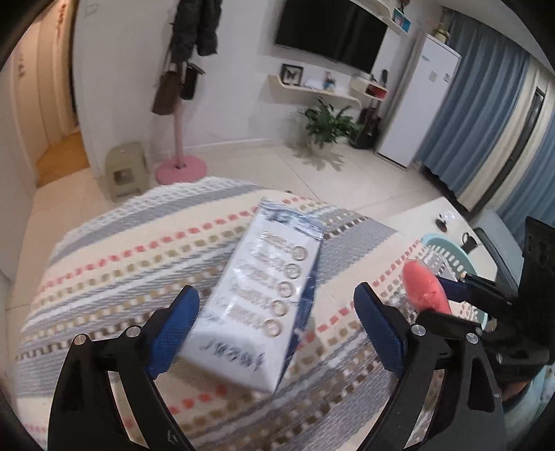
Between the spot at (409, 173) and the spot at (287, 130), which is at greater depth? The spot at (409, 173).
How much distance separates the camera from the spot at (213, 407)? 9.4 cm.
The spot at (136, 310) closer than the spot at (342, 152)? Yes.
